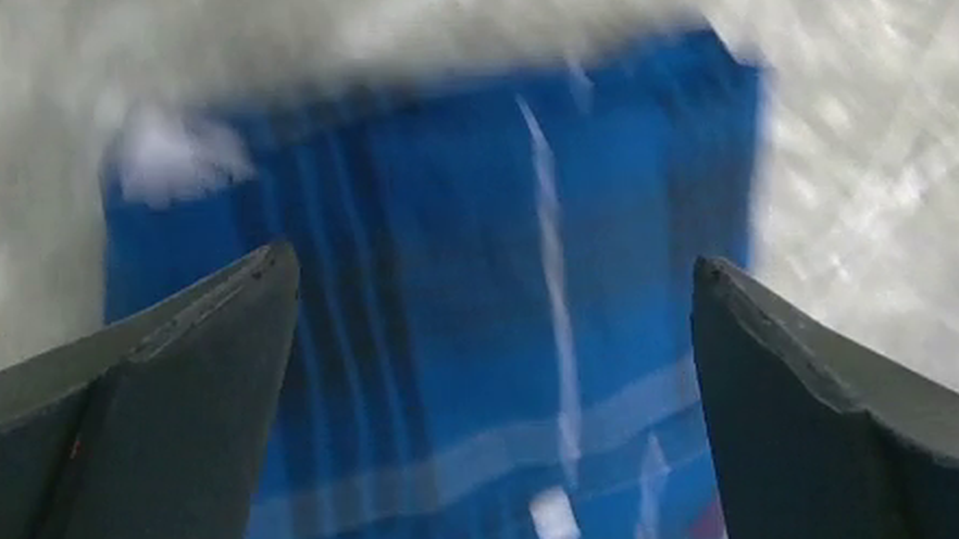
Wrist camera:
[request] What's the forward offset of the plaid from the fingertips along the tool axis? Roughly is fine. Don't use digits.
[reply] Forty-seven millimetres.
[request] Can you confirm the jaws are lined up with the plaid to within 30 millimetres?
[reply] No.
